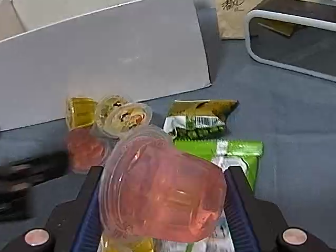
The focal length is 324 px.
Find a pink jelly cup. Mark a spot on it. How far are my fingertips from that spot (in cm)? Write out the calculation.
Where the fingertips would meet: at (166, 181), depth: about 12.9 cm
Pink jelly cup: at (164, 192), depth: about 10.0 cm
Forward = object depth - fingertip depth = 10.0 - 12.9 = -2.9 cm
Right of the fingertips: about -0.1 cm
Down from the fingertips: about -0.5 cm
Distance = sqrt(forward^2 + right^2 + down^2) = sqrt((-2.9)^2 + (-0.1)^2 + (-0.5)^2) = 2.9 cm
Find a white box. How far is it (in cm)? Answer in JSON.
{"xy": [85, 44], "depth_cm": 32.0}
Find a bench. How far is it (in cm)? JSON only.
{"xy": [327, 150], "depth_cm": 25.7}
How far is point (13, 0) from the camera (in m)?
0.486
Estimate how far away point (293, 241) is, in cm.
7.1
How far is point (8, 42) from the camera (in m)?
0.310
